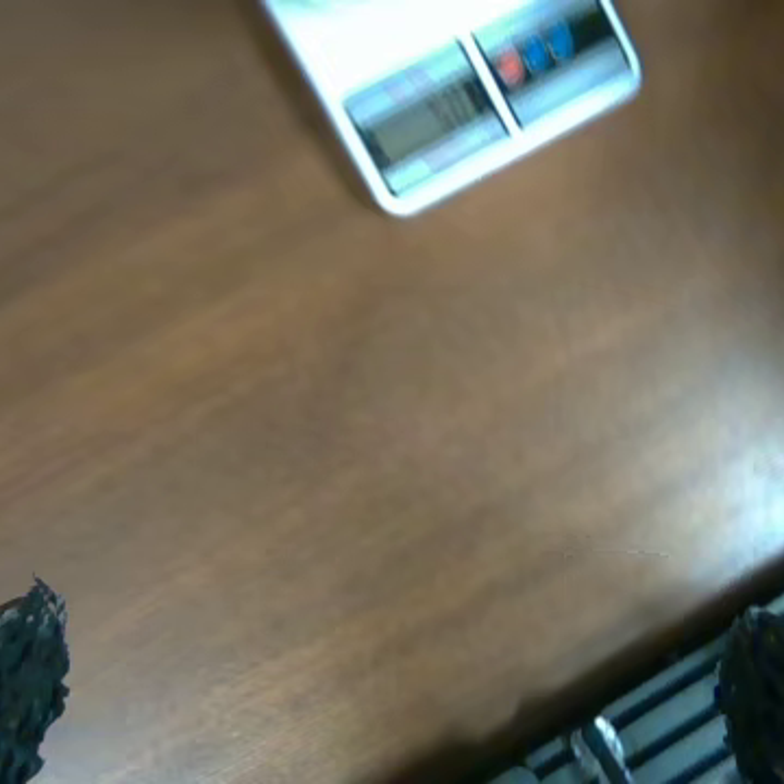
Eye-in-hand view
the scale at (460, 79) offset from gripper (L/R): 1.0 inches right
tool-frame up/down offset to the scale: 2.3 inches up
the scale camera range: 13.7 inches
